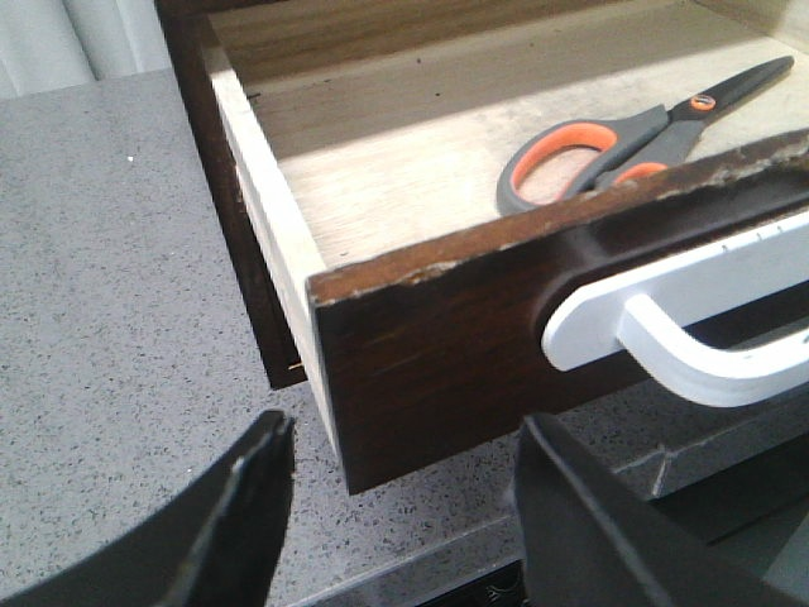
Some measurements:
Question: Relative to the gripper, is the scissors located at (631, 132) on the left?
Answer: No

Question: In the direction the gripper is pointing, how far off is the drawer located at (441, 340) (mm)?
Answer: 31 mm.

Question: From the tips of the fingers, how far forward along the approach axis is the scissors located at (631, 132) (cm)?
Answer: 19.2 cm from the fingertips.

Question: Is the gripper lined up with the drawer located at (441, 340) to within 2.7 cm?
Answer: Yes

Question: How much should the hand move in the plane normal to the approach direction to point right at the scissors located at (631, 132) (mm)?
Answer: You'd move 106 mm right and 34 mm up.

